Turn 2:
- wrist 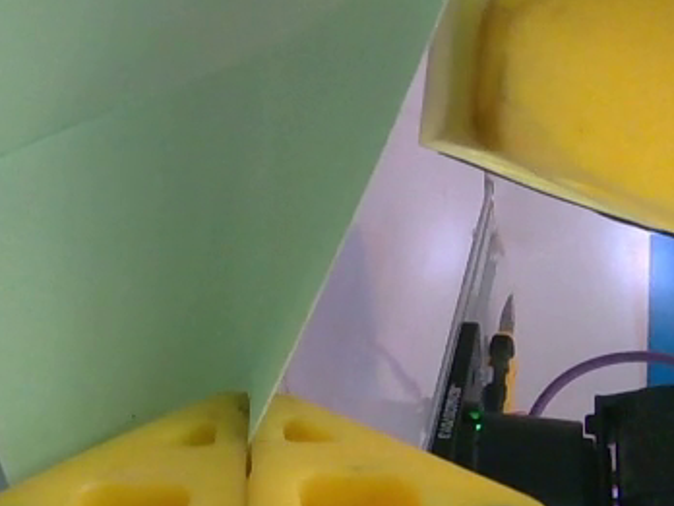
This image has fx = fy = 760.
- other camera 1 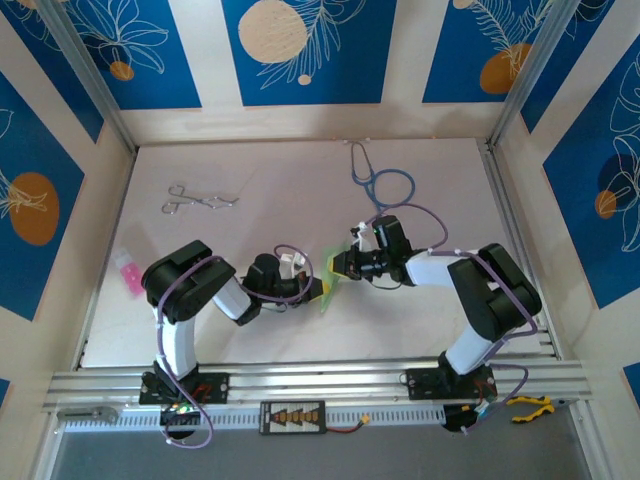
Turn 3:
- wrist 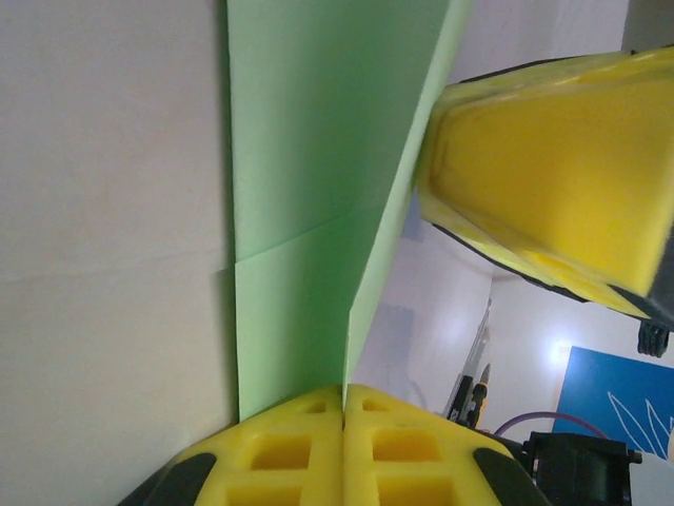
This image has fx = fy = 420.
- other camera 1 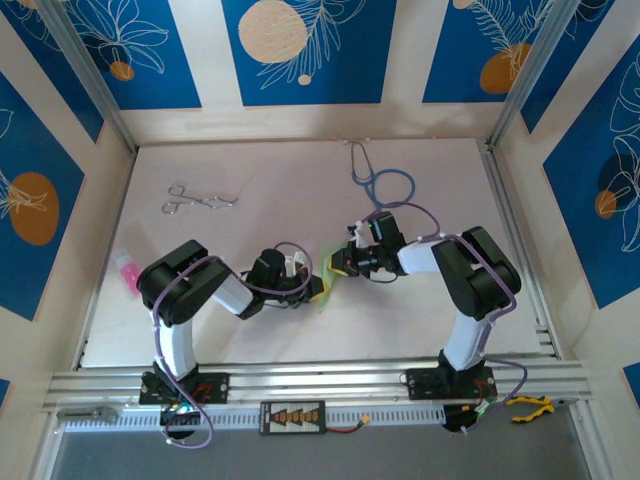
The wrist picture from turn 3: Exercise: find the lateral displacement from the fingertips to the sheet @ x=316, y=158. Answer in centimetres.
Left by 0.5 cm.
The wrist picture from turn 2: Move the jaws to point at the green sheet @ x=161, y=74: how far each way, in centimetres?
Left by 0.9 cm, up by 4.7 cm.
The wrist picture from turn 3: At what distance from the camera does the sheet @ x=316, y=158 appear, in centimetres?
Approx. 7.1 cm.
